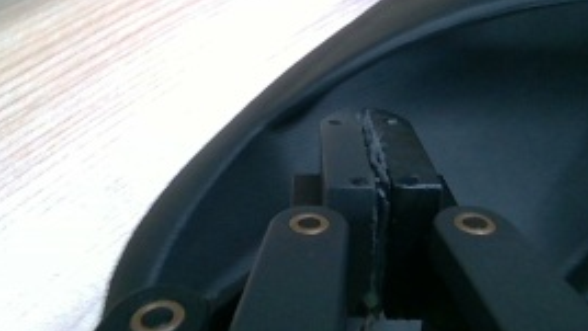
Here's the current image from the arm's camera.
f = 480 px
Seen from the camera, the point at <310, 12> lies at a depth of sixteen centimetres.
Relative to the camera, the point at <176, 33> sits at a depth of fifteen centimetres.
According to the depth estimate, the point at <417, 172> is eight centimetres from the camera.
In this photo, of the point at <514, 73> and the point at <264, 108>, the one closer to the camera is the point at <264, 108>.
